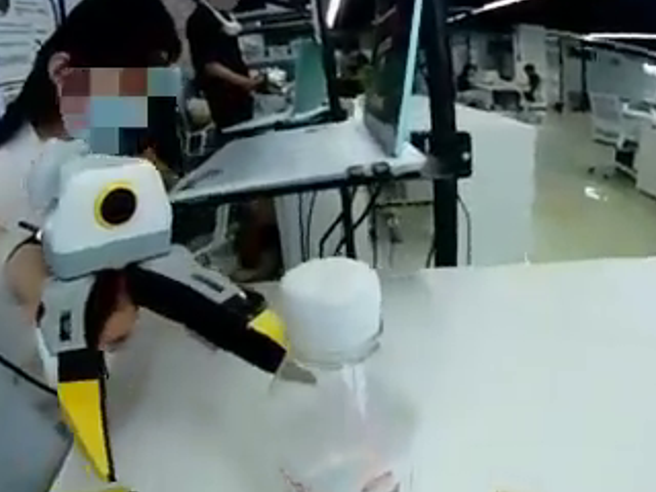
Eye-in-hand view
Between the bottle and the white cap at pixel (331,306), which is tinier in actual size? the white cap
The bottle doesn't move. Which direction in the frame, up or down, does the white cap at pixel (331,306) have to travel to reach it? down
